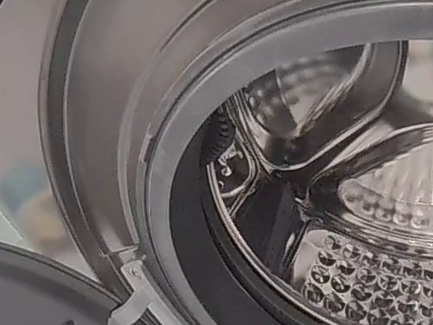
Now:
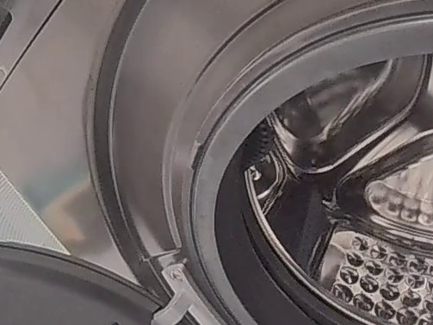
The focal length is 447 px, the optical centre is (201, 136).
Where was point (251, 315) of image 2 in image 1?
[211, 314]
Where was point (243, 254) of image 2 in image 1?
[203, 251]
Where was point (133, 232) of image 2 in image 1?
[92, 227]
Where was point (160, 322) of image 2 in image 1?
[118, 320]
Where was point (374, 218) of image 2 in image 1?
[348, 217]
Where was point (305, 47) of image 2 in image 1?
[255, 35]
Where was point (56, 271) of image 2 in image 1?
[11, 266]
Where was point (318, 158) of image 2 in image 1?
[291, 154]
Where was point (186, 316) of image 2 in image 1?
[145, 314]
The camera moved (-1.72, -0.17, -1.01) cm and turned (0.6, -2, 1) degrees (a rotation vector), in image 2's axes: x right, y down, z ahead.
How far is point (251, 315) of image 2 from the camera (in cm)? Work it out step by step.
Same point in image 1: (211, 314)
Lens distortion: too large to triangulate
Estimated depth ≈ 31.6 cm
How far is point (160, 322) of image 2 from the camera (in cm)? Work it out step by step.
Same point in image 1: (118, 320)
Lens distortion: too large to triangulate
Estimated depth ≈ 32.4 cm
